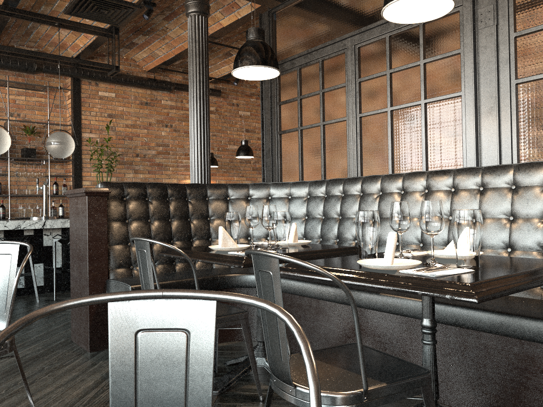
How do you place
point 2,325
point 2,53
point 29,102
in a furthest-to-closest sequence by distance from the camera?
point 29,102
point 2,53
point 2,325

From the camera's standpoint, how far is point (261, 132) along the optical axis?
199 inches

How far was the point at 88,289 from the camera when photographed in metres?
3.28

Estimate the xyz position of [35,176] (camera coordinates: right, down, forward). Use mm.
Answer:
(-3682, -418, 7345)

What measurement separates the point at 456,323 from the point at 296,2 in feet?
11.7

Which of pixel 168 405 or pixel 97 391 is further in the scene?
pixel 97 391

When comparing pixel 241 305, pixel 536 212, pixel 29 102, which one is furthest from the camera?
pixel 29 102

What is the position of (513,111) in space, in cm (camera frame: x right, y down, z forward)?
(155, -59, 302)

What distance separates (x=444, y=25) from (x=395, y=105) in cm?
66

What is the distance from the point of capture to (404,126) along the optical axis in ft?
12.1

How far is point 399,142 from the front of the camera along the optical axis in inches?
147

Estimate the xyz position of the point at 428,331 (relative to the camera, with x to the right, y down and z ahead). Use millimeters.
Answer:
(619, 504, 1851)

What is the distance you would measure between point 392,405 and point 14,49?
18.7 ft

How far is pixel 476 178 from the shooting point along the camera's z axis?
9.04 ft

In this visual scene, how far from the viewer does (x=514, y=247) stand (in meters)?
2.52

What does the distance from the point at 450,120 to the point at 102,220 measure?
8.51ft

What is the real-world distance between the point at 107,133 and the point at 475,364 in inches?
282

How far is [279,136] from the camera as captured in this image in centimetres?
486

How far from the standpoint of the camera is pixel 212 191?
4.02 metres

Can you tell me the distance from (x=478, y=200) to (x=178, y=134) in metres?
6.88

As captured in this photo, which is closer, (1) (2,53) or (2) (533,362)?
(2) (533,362)

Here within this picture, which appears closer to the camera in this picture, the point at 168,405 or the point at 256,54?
the point at 168,405

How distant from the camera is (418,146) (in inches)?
141
